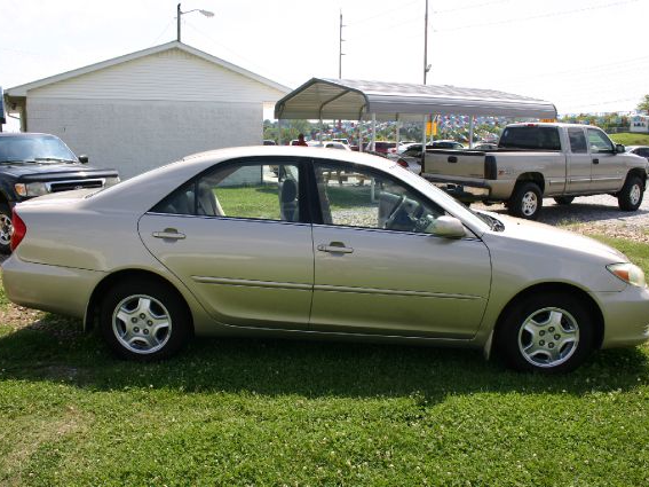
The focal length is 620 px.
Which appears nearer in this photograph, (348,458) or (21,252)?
(348,458)

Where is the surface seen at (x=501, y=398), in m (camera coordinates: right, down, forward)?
(1.17, 1.02, 4.07)

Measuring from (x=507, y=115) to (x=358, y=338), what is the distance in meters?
16.1

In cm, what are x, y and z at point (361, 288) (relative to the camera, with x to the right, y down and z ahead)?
(26, 31, 432)

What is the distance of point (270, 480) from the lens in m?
3.12

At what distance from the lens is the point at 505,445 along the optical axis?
11.6ft

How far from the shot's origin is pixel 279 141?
888 inches

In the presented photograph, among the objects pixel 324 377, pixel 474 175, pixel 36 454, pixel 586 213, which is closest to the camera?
pixel 36 454

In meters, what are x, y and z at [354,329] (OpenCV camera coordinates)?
(0.21, 0.62, 4.43)

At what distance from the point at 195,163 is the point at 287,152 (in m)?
0.70

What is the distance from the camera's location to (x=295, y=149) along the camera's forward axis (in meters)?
4.77

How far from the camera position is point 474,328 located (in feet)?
14.6

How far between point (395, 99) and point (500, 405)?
13583 mm

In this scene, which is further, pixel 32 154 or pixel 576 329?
pixel 32 154

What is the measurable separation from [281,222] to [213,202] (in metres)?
0.54

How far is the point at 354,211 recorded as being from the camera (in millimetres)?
4531

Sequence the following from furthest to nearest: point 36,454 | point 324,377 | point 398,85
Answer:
point 398,85
point 324,377
point 36,454

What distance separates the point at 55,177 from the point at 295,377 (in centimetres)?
589

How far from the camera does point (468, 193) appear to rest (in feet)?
39.3

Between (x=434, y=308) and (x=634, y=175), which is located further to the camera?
(x=634, y=175)

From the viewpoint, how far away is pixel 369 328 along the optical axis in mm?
4424

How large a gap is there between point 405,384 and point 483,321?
2.38 feet

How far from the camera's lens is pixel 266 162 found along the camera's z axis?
15.2ft
